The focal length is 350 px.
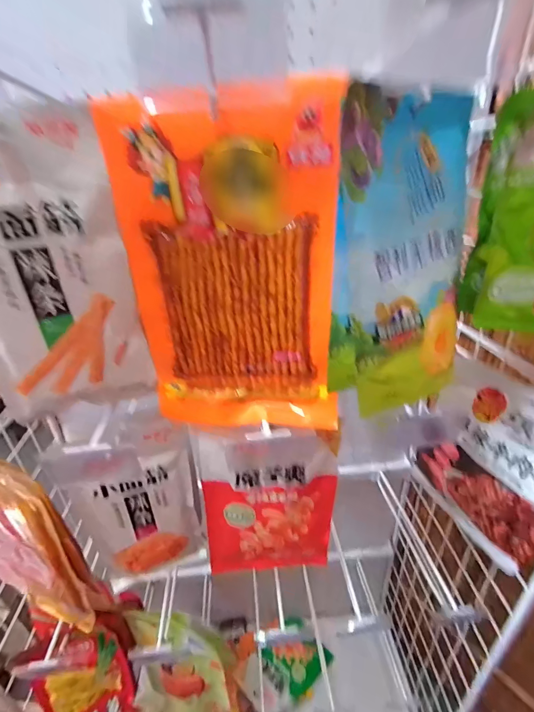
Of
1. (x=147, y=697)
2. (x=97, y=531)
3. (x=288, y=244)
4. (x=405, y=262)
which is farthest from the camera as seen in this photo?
(x=147, y=697)

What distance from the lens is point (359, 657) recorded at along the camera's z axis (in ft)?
2.963

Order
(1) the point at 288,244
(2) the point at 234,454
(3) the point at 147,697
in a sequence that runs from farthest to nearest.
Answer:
(3) the point at 147,697, (2) the point at 234,454, (1) the point at 288,244

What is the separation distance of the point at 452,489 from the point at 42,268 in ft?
1.785

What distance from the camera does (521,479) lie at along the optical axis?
0.404 meters

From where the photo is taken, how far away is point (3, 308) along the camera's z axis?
264 millimetres

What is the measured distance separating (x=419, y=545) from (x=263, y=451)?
22.69 inches

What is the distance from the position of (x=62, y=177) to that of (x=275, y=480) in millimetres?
338

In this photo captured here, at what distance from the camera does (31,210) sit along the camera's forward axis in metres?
0.248

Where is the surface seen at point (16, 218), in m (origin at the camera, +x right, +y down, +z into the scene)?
(-0.177, -0.097, 0.247)

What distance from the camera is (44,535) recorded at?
0.365 meters

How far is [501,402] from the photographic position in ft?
1.326

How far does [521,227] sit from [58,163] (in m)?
0.348

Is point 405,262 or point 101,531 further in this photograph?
point 101,531

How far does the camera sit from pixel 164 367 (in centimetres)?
34.0

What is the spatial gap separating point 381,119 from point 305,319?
145 millimetres

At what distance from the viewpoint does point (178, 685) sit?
1.818 feet

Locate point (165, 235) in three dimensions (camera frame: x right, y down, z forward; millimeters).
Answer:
(-80, -95, 276)

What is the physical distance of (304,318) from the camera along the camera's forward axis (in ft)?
0.974

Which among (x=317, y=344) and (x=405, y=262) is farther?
(x=317, y=344)

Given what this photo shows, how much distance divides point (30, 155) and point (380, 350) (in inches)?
10.98

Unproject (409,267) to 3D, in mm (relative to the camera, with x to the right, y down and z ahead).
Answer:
(101, -62, 247)

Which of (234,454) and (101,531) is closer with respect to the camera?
(234,454)
